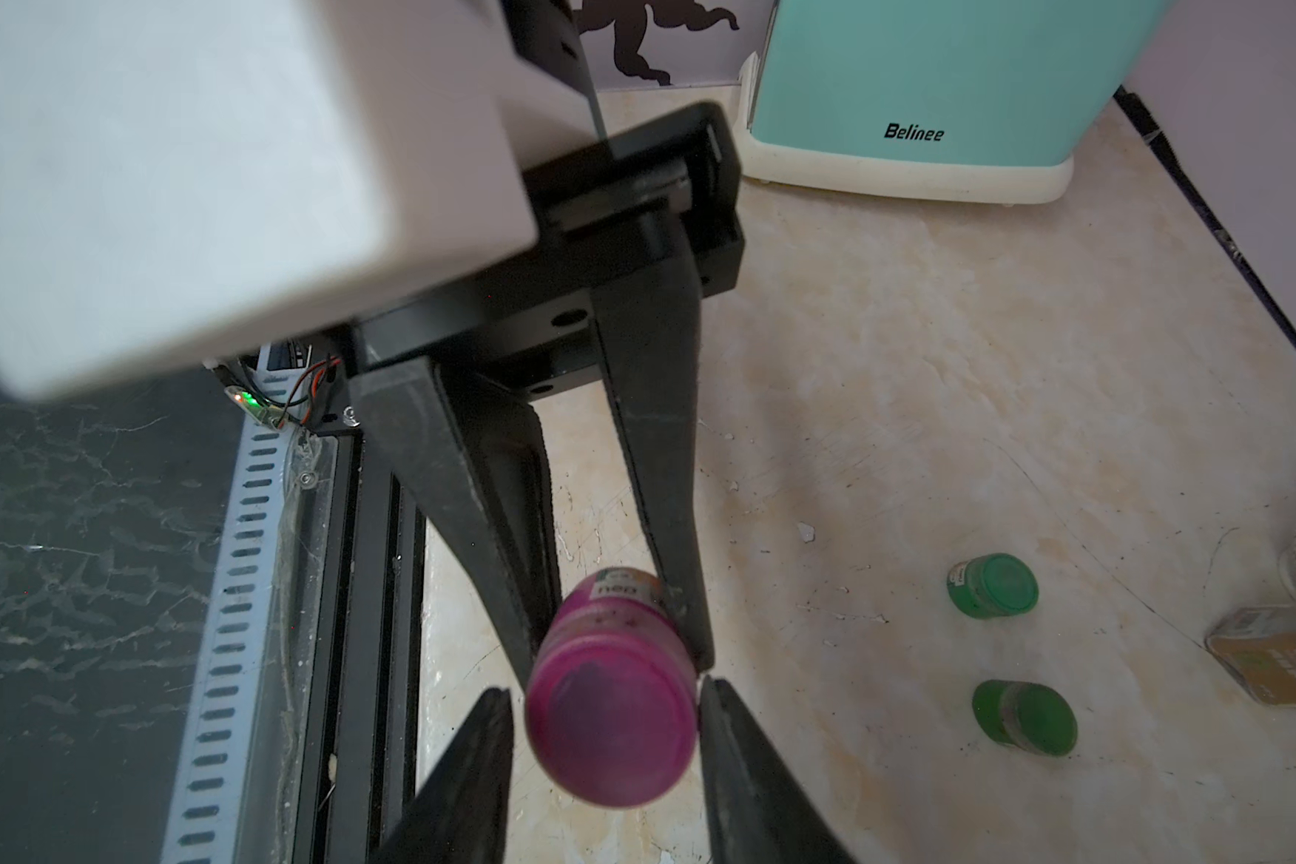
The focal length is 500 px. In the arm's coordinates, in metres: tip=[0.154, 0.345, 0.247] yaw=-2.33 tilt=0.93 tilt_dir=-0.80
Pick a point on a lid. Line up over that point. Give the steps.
Lid: pixel (612, 730)
Where the gripper would land: (605, 711)
Offset right in the picture ≈ 0.001 m
Offset up in the picture ≈ -0.003 m
Picture right, in the arm's axes = (cos(yaw), sin(yaw)) = (cos(-2.33), sin(-2.33)) = (-0.688, -0.725)
Picture up, in the arm's axes = (-sin(yaw), cos(yaw)) = (0.725, -0.688)
Move = offset right × picture right + offset up × picture up = 0.001 × (-0.688, -0.725) + (-0.003) × (0.725, -0.688) = (-0.003, 0.001) m
Target = tip + move = (0.154, 0.345) + (-0.003, 0.001) = (0.151, 0.346) m
Length of the move = √((-0.003)² + 0.001²) = 0.003 m
Lined up already (within 0.02 m)? 0.003 < 0.02, so yes
